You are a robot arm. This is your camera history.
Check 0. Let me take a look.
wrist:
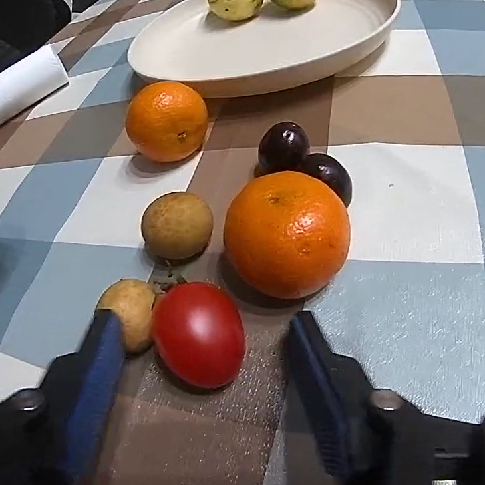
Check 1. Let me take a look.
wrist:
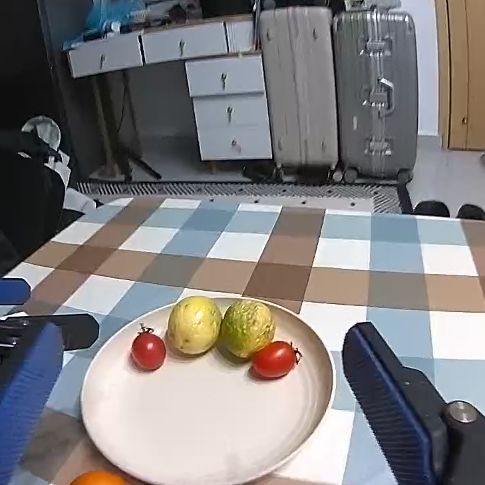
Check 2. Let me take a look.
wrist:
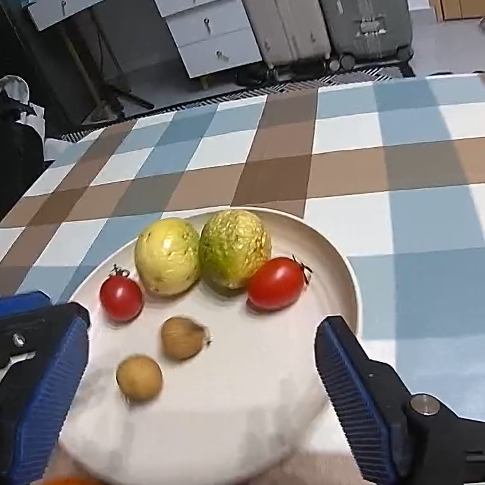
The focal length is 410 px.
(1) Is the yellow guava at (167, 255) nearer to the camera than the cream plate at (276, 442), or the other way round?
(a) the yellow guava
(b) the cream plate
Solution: (b) the cream plate
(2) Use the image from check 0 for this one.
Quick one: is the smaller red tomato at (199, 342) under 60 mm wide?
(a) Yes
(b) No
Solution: (a) Yes
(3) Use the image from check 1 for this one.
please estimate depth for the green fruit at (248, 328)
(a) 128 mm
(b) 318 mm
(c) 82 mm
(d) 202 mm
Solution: (b) 318 mm
